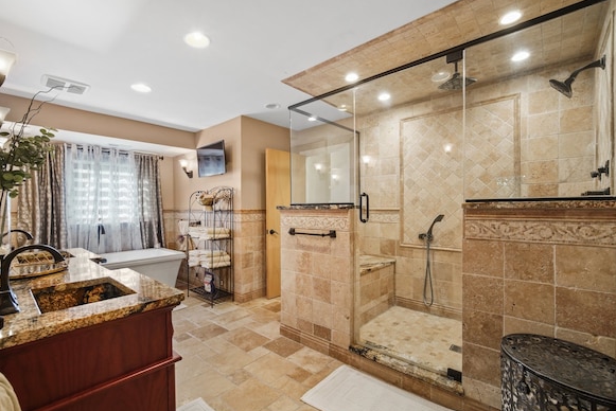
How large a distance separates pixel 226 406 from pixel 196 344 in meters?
0.93

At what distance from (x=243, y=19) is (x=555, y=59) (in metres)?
2.08

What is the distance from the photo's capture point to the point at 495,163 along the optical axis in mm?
1967

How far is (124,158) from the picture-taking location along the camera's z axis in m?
4.33

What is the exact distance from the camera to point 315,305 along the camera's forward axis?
2484 mm

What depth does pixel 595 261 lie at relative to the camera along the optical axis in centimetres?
135

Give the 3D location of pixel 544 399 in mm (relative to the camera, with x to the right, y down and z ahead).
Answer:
(937, 773, 1078)

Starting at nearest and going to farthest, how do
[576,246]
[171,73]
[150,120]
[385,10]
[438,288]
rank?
[576,246]
[385,10]
[171,73]
[438,288]
[150,120]

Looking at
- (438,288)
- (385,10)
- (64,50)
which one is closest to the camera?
(385,10)

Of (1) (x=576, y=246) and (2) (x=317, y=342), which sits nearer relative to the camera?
(1) (x=576, y=246)

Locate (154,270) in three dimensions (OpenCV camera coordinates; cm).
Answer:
(-214, 91, 369)

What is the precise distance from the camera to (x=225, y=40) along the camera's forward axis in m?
1.99

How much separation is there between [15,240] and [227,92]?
3313 millimetres

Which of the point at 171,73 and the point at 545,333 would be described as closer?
the point at 545,333

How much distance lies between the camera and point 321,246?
8.07ft

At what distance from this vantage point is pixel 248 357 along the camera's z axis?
2316mm

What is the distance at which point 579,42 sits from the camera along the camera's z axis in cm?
172

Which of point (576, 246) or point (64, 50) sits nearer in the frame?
point (576, 246)

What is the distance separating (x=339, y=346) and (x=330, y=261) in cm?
73

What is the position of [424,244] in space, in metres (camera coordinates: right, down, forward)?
(1.35, 0.45, 3.14)

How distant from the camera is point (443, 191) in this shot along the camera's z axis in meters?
3.00

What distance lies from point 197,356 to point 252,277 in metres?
1.47

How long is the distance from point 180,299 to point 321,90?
2.44m
